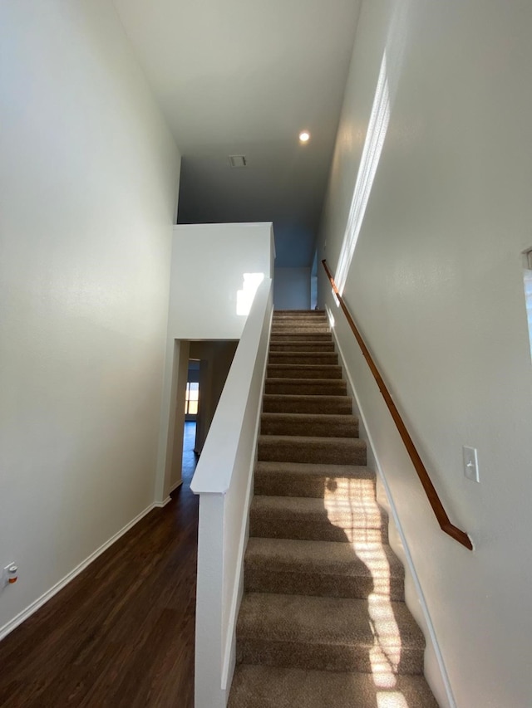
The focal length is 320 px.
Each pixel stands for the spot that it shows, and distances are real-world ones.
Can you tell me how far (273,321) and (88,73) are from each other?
343cm

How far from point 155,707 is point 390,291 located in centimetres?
240

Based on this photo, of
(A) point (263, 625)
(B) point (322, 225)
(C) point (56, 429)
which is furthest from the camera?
(B) point (322, 225)

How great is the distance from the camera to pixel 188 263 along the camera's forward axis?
14.2 ft

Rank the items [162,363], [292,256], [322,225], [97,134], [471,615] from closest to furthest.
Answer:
[471,615]
[97,134]
[162,363]
[322,225]
[292,256]

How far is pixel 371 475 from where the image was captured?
222 cm

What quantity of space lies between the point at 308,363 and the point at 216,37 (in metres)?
3.47

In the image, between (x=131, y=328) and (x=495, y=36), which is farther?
(x=131, y=328)

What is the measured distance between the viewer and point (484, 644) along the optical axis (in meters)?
1.07

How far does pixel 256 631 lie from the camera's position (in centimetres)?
146

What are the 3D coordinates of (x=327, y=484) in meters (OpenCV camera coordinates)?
(0.42, 0.90, 2.19)

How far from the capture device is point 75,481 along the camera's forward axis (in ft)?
7.75

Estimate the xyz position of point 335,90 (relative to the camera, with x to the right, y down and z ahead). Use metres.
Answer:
(0.83, -3.14, 3.80)

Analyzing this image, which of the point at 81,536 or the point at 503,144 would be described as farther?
the point at 81,536

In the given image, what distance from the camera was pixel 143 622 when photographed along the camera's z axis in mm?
1831

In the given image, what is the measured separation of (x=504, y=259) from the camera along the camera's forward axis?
0.99m

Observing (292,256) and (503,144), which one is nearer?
(503,144)

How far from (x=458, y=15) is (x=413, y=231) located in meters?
0.80

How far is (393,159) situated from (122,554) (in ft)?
11.6

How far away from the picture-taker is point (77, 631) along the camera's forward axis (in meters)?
1.79

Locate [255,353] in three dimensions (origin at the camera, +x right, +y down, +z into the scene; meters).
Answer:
(-0.07, -0.01, 2.19)

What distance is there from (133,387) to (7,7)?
2711 mm

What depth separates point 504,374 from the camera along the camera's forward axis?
1.00m
